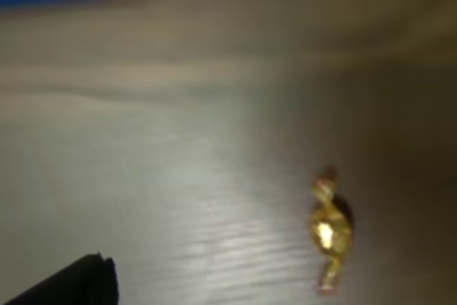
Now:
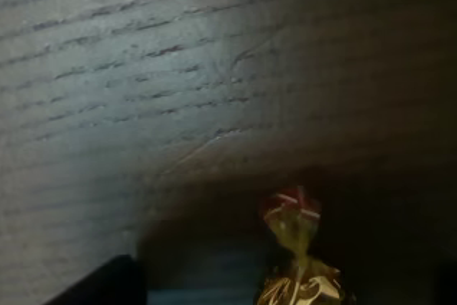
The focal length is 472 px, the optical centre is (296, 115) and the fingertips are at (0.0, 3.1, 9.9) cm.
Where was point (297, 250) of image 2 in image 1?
[327, 195]
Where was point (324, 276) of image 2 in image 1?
[336, 210]
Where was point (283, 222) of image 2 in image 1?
[319, 190]
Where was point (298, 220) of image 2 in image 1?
[325, 190]
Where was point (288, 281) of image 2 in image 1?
[324, 206]
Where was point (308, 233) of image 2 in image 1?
[330, 195]
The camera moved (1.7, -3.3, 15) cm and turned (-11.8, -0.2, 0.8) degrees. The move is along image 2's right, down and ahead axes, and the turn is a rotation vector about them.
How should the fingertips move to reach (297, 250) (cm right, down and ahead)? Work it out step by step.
Match in image 1: (327, 195)
Lens distortion: small
Corrected for the turn = (327, 195) rotated by (11.8, 0.2, -0.8) degrees = (329, 97)
Disparity in y = 97 − 250 = -153 px
Pixels from centre = 97 − 115 = -18 px
Depth = (focal length × move down − pixels from centre × move ahead) / disparity = (472 × (-3.3) − (-18) × 15) / (-153) = (-1557.6 − (-270)) / (-153) = -1287.6 / (-153) = 8.4 cm
Right of the camera = (x − centre x) × depth / focal length = (297 − 296) × 8.4 / 472 = 0.0 cm
Down from the camera = (y − centre y) × depth / focal length = (250 − 115) × 8.4 / 472 = 2.4 cm
Offset = (right, down, depth) − fingertips = (0.0, 2.4, 8.4) − (0.0, 3.1, 9.9) = (0.0, -0.7, -1.5) cm
Would the fingertips close on that exact spot? maybe
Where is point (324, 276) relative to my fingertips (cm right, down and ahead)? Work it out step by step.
Match in image 1: (336, 210)
Lens distortion: small
Corrected for the turn = (336, 210) rotated by (11.8, 0.2, -0.8) degrees = (337, 111)
Disparity in y = 111 − 276 = -165 px
Pixels from centre = 111 − 115 = -4 px
Depth = (focal length × move down − pixels from centre × move ahead) / disparity = (472 × (-3.3) − (-4) × 15) / (-165) = (-1557.6 − (-60)) / (-165) = -1497.6 / (-165) = 9.1 cm
Right of the camera = (x − centre x) × depth / focal length = (324 − 296) × 9.1 / 472 = 0.5 cm
Down from the camera = (y − centre y) × depth / focal length = (276 − 115) × 9.1 / 472 = 3.1 cm
Offset = (right, down, depth) − fingertips = (0.5, 3.1, 9.1) − (0.0, 3.1, 9.9) = (0.5, 0.0, -0.8) cm
Would the fingertips close on that exact spot? yes
